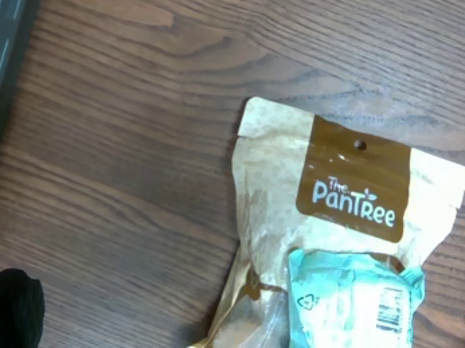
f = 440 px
### To reach the barcode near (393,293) from the image centre, should the gripper move away from or towards the image's left edge?
away from

### Would the barcode be on the left or right hand side of a person facing the camera head-on?
left

